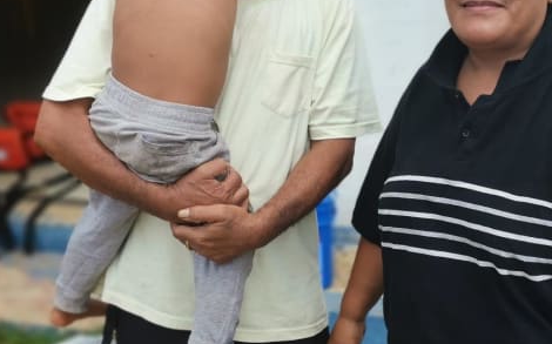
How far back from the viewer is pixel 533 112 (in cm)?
137

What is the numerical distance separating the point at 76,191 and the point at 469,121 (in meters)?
3.74

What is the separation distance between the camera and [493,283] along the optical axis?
1.41 meters

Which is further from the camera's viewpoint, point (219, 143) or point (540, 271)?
point (219, 143)

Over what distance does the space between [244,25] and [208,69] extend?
0.52 ft

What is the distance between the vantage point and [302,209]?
1.66 m

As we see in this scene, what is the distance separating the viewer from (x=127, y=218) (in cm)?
177

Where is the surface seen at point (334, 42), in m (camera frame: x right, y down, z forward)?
(0.12, -0.27, 1.71)

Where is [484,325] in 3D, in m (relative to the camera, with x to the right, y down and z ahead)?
(0.36, 0.26, 1.44)

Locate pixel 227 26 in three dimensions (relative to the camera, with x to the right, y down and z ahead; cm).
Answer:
(-9, -28, 159)

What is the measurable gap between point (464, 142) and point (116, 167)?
2.19ft

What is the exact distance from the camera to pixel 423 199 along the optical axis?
1463 mm

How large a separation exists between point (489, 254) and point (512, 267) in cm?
4

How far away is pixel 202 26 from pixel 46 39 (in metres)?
8.50

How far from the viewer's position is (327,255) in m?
3.58

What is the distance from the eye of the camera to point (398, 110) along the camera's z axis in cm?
165

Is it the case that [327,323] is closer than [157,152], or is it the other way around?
[157,152]

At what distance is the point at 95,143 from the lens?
164cm

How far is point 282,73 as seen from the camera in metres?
1.66

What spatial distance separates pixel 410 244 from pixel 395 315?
17cm
